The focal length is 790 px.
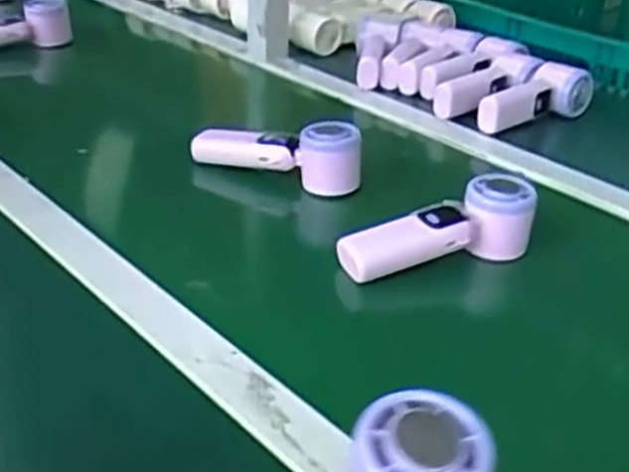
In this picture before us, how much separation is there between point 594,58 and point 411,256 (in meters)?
0.60

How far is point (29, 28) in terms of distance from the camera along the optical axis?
1.11 m

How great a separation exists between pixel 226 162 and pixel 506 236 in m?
0.29

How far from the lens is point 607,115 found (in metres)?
1.09

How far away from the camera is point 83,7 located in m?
1.37

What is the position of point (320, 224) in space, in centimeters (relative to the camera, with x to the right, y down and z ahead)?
(0.6, -1.3, 83.0)

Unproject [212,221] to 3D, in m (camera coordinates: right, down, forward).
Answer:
(-0.192, -0.028, 1.486)

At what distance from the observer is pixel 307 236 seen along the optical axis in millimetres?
828

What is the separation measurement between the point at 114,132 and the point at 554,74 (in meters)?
0.74

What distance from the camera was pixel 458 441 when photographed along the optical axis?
329mm

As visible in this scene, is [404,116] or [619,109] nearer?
[404,116]

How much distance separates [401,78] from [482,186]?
1.232 ft

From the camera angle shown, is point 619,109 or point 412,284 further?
point 619,109

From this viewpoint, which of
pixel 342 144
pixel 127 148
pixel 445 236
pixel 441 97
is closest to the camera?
pixel 445 236

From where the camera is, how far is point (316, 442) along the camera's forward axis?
45.3 centimetres

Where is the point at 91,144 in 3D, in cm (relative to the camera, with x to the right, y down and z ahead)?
(-37.6, -15.5, 133.9)

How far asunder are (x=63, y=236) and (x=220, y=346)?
22.3 centimetres

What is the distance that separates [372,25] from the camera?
3.423 feet

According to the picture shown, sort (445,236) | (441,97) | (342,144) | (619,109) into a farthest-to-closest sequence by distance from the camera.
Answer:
(619,109) > (441,97) > (342,144) > (445,236)

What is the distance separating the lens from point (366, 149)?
101.1 centimetres

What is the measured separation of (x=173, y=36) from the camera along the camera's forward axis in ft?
4.11

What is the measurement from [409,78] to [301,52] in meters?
0.19

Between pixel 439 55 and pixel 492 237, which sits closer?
pixel 492 237
